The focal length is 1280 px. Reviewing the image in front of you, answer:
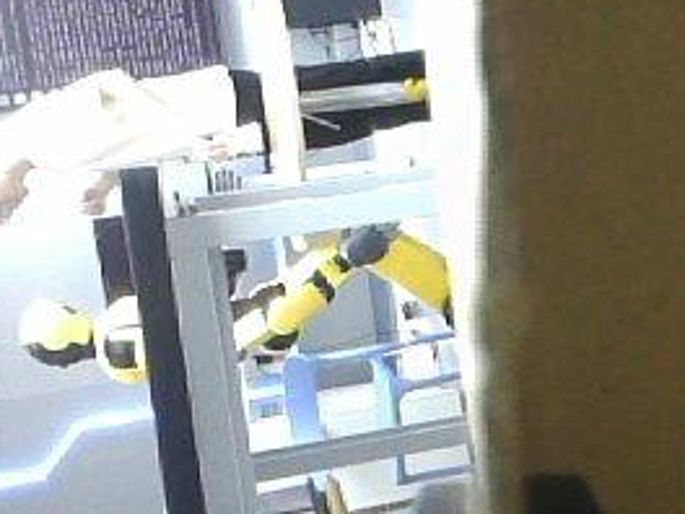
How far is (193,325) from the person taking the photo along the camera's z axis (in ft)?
6.14

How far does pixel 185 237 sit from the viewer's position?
1850 mm

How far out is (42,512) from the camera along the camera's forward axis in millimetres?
6073

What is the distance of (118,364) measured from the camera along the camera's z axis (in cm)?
351.5

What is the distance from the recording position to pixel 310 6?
217.73 inches

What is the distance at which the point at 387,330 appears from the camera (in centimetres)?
537.1
